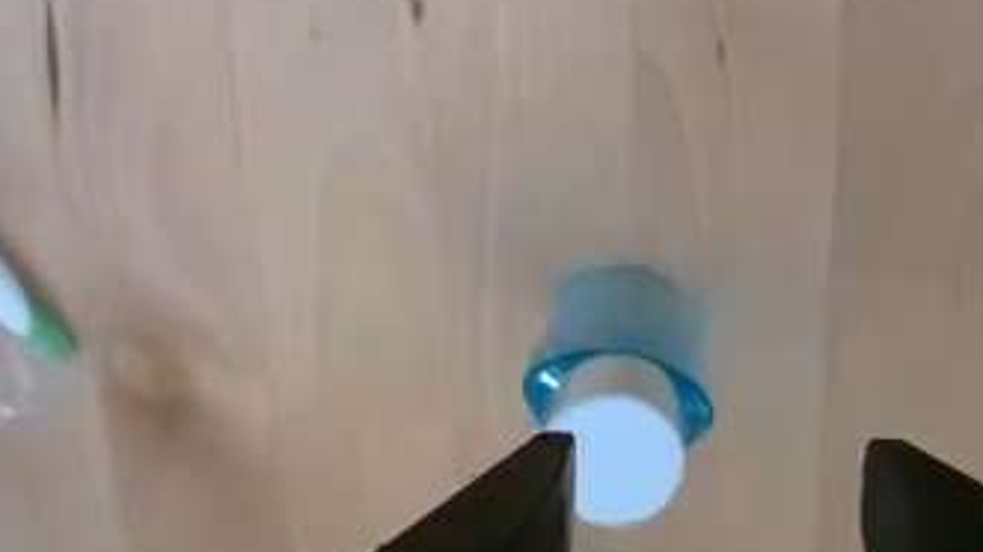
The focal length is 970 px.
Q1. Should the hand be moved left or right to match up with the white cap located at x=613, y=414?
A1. Left.

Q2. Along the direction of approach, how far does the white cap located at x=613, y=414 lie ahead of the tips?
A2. About 1.5 in.

